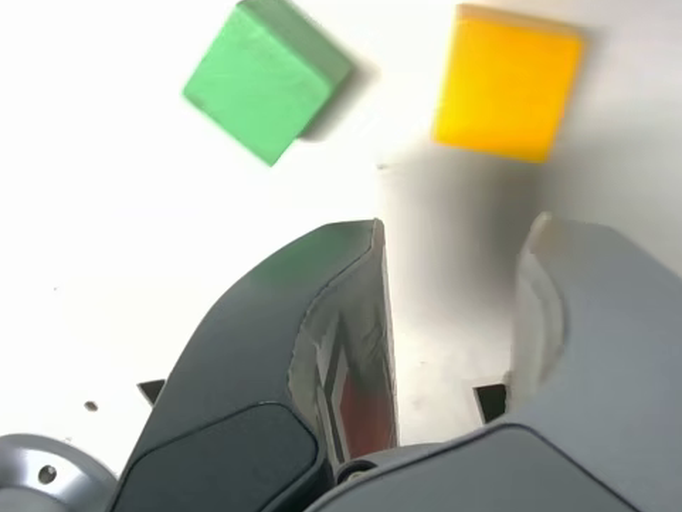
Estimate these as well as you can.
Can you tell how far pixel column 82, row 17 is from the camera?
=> 0.229m
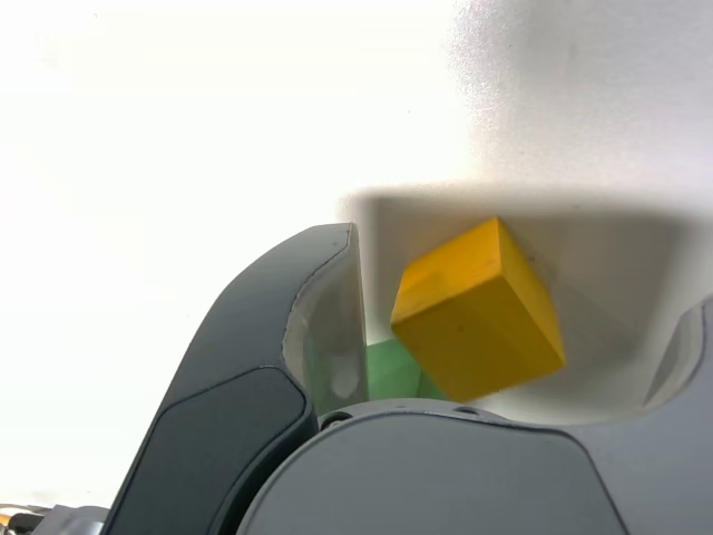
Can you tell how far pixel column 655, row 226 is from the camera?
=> 0.142m
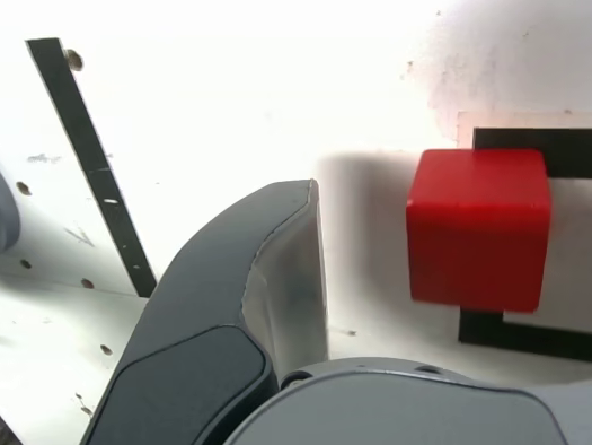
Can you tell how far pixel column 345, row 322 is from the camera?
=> 0.224m
